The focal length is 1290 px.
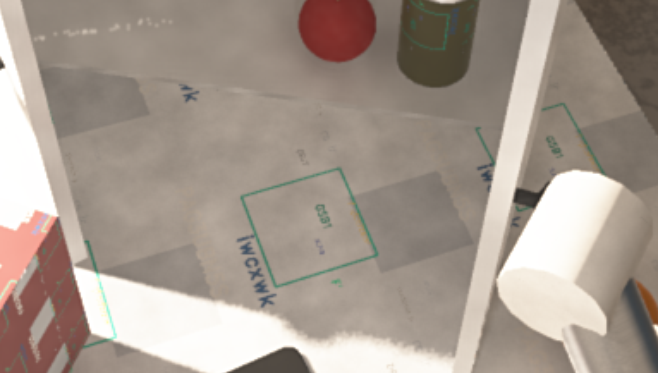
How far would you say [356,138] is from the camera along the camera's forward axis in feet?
3.676

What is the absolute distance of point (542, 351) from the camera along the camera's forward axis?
100.9cm

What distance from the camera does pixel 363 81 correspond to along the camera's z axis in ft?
3.762

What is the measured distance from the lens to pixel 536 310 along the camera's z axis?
71.7cm

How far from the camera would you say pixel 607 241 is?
2.281ft

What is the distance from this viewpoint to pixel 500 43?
1.174 m

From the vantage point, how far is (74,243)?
40.27 inches

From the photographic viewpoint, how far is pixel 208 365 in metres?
1.001

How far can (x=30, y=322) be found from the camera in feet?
2.920
